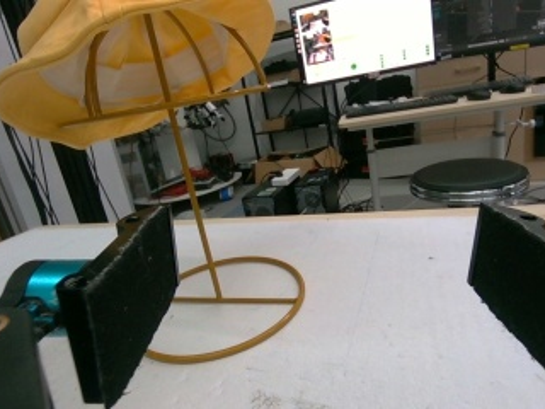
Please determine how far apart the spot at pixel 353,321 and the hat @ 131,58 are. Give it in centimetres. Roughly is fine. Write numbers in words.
twenty-six centimetres
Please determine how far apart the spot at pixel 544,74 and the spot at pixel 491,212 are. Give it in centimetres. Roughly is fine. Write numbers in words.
two hundred fifty centimetres
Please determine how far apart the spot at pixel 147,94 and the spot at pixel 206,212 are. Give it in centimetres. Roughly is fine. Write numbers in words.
two hundred fifty-nine centimetres
